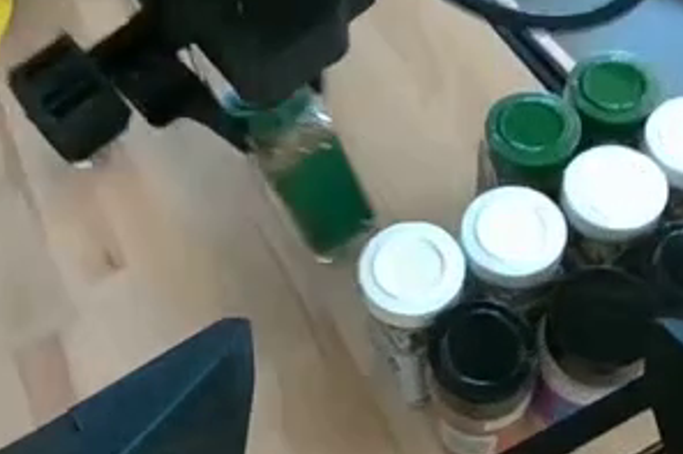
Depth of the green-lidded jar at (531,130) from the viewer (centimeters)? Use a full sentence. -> Along the camera's viewing axis, the green-lidded jar at (531,130) is 34.9 centimeters out.
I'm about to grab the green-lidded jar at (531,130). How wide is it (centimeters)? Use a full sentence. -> In reality, the green-lidded jar at (531,130) is 4.3 centimeters wide.
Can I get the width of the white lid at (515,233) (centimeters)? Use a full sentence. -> The real width of the white lid at (515,233) is roughly 4.4 centimeters.
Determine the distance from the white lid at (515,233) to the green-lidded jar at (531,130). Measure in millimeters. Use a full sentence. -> Going straight from the white lid at (515,233) to the green-lidded jar at (531,130) covers 58 millimeters.
